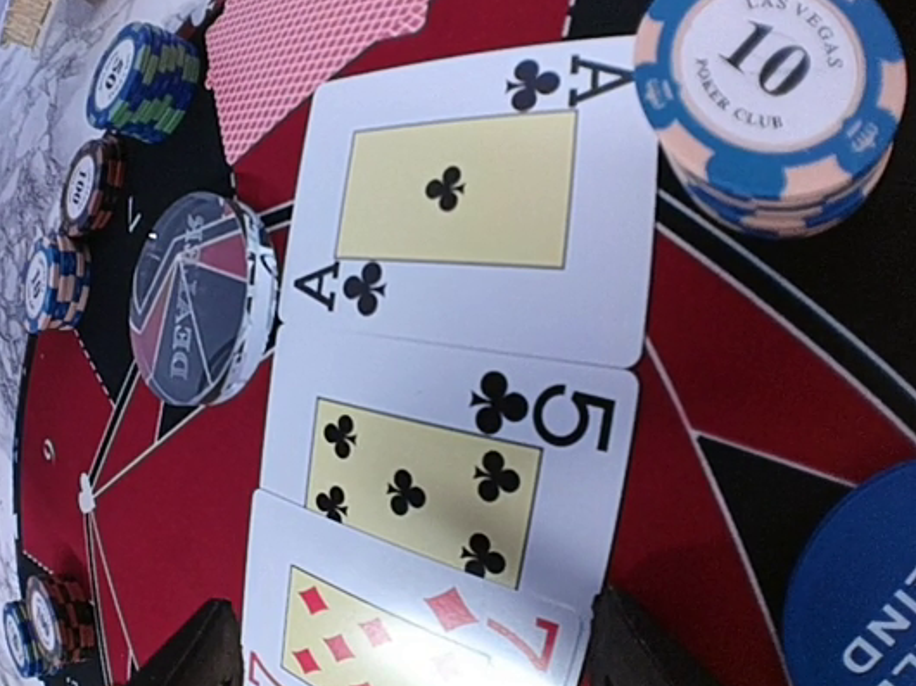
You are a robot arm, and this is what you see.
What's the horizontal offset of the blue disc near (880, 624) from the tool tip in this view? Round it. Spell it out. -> right seven centimetres
